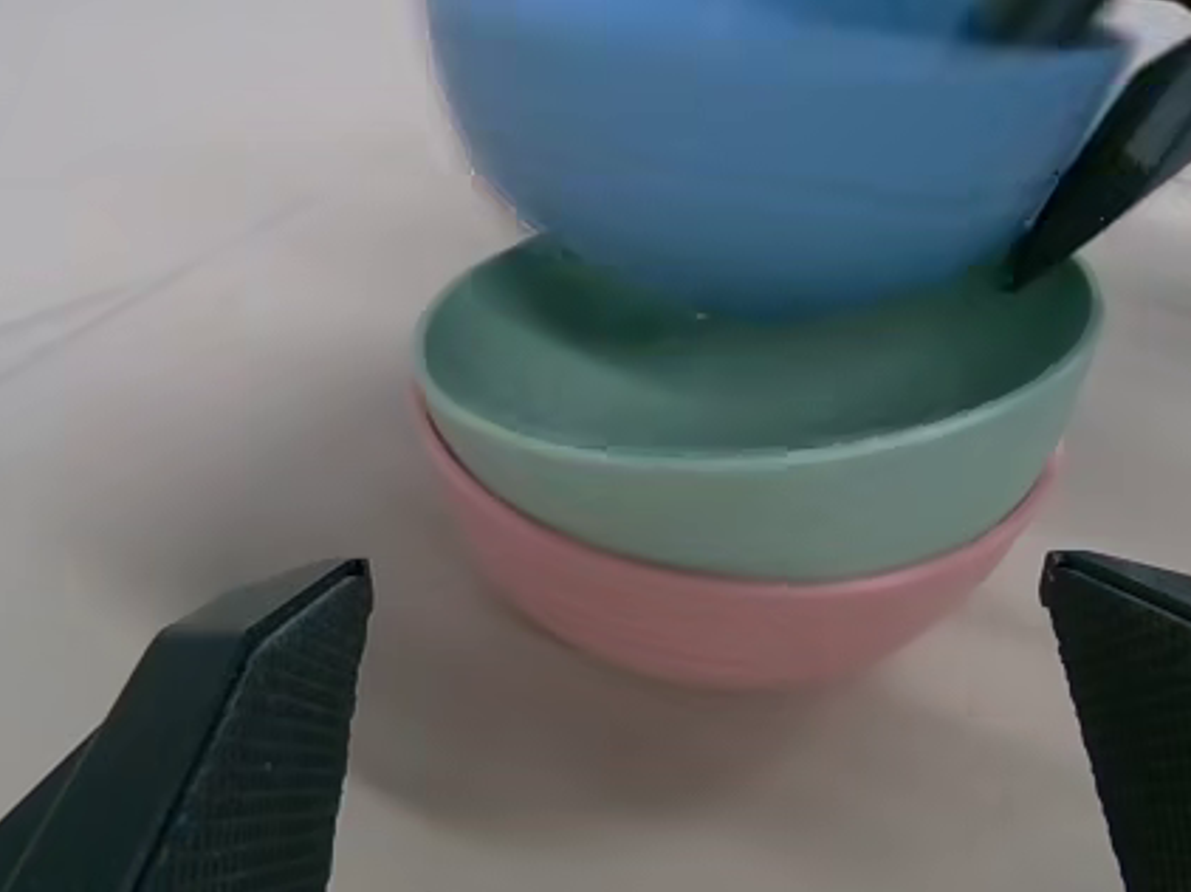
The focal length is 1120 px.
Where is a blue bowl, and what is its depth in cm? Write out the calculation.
Position in the image: (828, 196)
Edge pixels: (450, 107), (1065, 165)
Size in the image = √((1065 − 450)² + (165 − 107)²) = 618 px
Actual size ≈ 11.2 cm
Distance from the camera = focal length × actual size / size in the image = 1120 × 11.2 / 618 = 20.3 cm
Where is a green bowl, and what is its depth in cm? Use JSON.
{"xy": [848, 447], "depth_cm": 16.3}
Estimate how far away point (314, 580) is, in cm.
9.1
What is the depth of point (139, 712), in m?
0.068
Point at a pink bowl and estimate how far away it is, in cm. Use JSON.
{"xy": [653, 619], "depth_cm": 18.7}
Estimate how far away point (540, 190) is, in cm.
20.7
